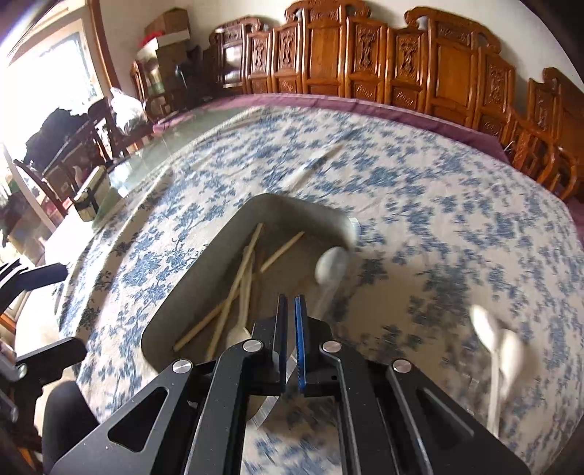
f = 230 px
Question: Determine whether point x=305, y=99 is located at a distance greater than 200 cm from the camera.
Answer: no

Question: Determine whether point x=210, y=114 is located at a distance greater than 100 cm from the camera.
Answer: no

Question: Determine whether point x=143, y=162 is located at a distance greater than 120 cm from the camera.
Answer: no

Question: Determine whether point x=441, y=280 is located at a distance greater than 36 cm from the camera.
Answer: no

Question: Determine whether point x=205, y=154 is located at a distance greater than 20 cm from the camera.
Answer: yes

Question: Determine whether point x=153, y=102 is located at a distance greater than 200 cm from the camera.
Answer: no

